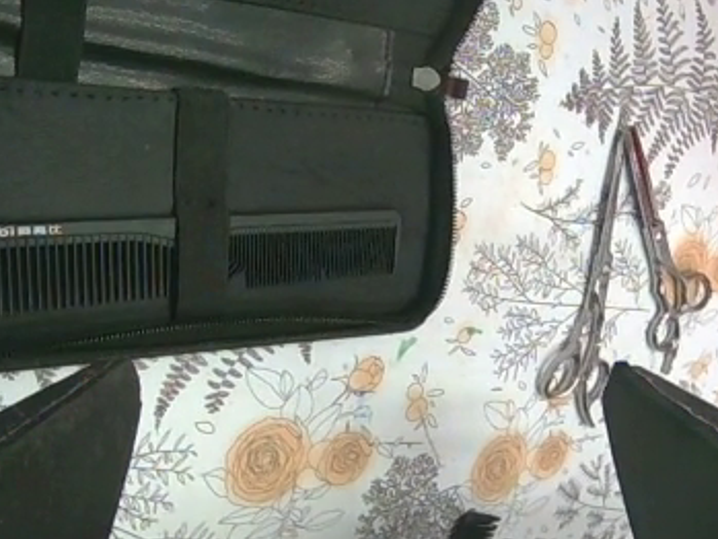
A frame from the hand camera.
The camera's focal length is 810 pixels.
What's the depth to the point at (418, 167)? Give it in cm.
The camera is separated from the point at (418, 167) by 33.2 centimeters.
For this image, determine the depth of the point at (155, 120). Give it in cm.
The point at (155, 120) has a depth from the camera of 26.7 centimeters.
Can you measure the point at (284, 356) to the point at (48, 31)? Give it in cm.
The direct distance between the point at (284, 356) and the point at (48, 31) works out to 15.2 centimeters.
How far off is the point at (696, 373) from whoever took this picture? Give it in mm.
The point at (696, 373) appears at a camera distance of 523 millimeters.
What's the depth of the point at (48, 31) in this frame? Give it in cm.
The camera sees the point at (48, 31) at a depth of 24.1 centimeters.
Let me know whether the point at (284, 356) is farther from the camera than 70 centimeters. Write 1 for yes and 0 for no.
0
